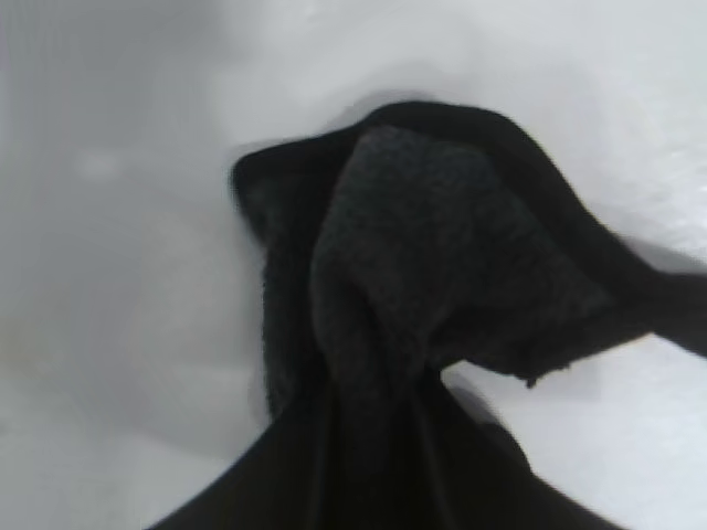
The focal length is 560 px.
> How far are the spot at (97, 115) and the spot at (277, 108) from each other? (in centimeters) Roughly is fine.
approx. 5cm
> Estimate the camera's range to the spot at (97, 115). (in centimeters) Roughly is fine.
approx. 15cm
> How much is the distance from the spot at (56, 234) to the spot at (526, 515)? (in centimeters) Roughly is fine.
approx. 14cm
> Guess how far the spot at (277, 108) is from the lens. (in centimeters) Roughly is fine.
approx. 14cm
> depth of the spot at (56, 234)
(in centimeters) Roughly is fine.
approx. 16cm
> I want to know how far the spot at (214, 368) is from the spot at (589, 44). (in centimeters) Roughly is fine.
approx. 13cm
